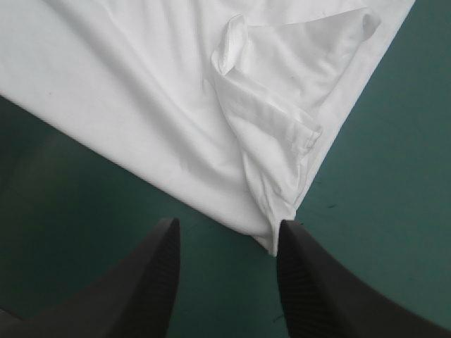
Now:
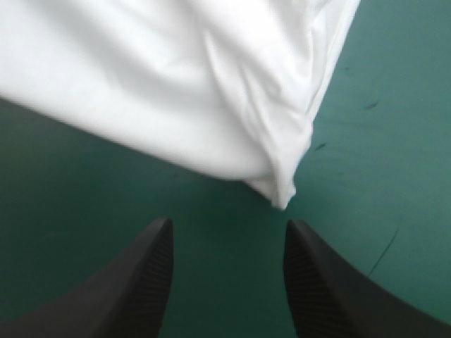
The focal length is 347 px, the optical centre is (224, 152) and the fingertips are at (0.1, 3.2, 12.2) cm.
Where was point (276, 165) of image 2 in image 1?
[274, 230]
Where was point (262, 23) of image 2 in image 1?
[275, 156]
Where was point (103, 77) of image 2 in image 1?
[179, 163]
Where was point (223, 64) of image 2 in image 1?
[252, 171]
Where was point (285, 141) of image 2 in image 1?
[280, 217]
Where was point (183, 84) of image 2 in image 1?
[226, 176]
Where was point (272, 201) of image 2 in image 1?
[268, 250]
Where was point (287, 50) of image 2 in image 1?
[286, 171]
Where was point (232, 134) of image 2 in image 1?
[250, 208]
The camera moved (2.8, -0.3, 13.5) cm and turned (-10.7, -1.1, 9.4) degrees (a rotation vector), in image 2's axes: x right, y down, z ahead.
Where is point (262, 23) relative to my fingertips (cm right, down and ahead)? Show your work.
In image 1: (275, 156)
Lens distortion: small
With the camera's turn undone = (275, 156) rotated by (10.7, 1.1, -9.4) degrees = (277, 82)
Disparity in y = 82 - 23 = 59 px
Pixels from centre = 82 - 152 = -70 px
Depth = (focal length * move down - pixels from centre * move ahead) / disparity = (347 * (-0.3) - (-70) * 13.5) / 59 = (-104.1 - (-945)) / 59 = 840.9 / 59 = 14.3 cm
Right of the camera = (x - centre x) * depth / focal length = (262 - 224) * 14.3 / 347 = 1.6 cm
Down from the camera = (y - centre y) * depth / focal length = (23 - 152) * 14.3 / 347 = -5.3 cm
Offset = (right, down, depth) - fingertips = (1.6, -5.3, 14.3) - (0.1, 3.2, 12.2) = (1.5, -8.5, 2.1) cm
Between the fingers? no
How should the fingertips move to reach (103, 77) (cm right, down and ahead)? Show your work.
In image 1: (179, 163)
Lens distortion: small
With the camera's turn undone = (179, 163) rotated by (10.7, 1.1, -9.4) degrees = (182, 105)
Disparity in x = 182 - 103 = 79 px
Pixels from centre = 182 - 224 = -42 px
Depth = (focal length * move right - pixels from centre * move ahead) / disparity = (347 * 2.8 - (-42) * 13.5) / 79 = (971.6 - (-567)) / 79 = 1538.6 / 79 = 19.5 cm
Right of the camera = (x - centre x) * depth / focal length = (103 - 224) * 19.5 / 347 = -6.8 cm
Down from the camera = (y - centre y) * depth / focal length = (77 - 152) * 19.5 / 347 = -4.2 cm
Offset = (right, down, depth) - fingertips = (-6.8, -4.2, 19.5) - (0.1, 3.2, 12.2) = (-6.9, -7.4, 7.3) cm
Between the fingers? no
